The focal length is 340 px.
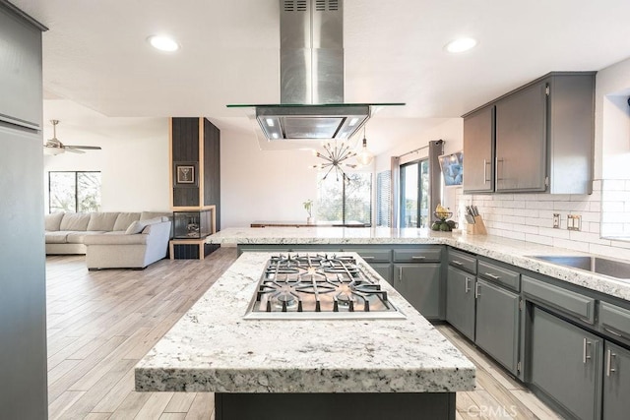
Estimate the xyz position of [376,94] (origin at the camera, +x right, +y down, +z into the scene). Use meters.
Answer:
(0.54, -1.01, 2.95)

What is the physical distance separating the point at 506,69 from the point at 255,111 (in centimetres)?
189

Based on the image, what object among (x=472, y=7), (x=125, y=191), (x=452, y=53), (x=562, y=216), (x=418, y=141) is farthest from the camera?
(x=125, y=191)

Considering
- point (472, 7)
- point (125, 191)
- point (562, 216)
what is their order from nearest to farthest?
point (472, 7)
point (562, 216)
point (125, 191)

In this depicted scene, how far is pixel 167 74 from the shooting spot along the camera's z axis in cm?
244

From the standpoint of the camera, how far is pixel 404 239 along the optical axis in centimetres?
307

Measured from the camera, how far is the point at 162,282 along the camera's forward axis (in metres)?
5.01

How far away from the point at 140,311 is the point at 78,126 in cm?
512

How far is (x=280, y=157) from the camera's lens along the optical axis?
889 centimetres

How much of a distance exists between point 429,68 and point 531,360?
2.02 m

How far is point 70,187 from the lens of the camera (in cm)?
861

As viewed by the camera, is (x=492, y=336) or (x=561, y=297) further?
(x=492, y=336)

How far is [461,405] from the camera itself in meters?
2.03

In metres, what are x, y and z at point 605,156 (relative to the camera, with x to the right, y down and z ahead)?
(1.94, -0.35, 2.25)

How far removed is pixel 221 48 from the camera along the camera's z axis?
203cm

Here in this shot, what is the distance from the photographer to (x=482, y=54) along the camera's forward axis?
210 centimetres

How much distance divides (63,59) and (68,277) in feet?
14.2

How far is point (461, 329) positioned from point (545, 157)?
1519mm

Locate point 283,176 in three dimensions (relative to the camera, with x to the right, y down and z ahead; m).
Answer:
(-0.85, -0.89, 8.95)

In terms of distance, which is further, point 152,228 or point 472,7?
point 152,228

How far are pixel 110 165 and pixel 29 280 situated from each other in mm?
7710

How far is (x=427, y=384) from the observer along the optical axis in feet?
2.41

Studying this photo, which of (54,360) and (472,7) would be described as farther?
(54,360)
